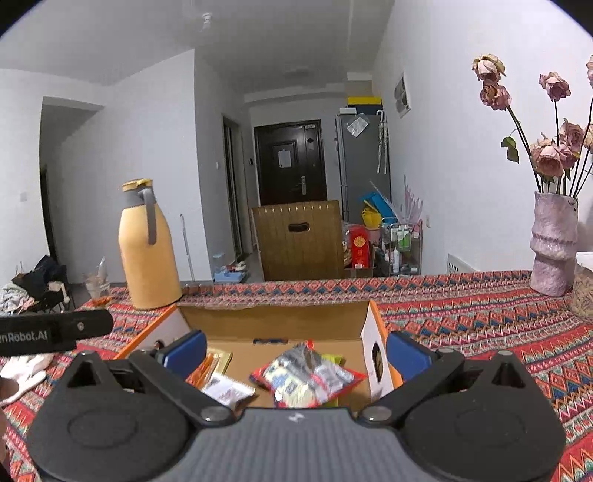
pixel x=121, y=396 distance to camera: 5.4 cm
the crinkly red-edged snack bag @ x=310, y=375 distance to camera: 26.7 cm
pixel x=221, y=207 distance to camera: 322.7 cm
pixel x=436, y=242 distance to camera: 163.2 cm
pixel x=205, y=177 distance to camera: 277.7 cm
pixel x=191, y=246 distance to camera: 284.0 cm
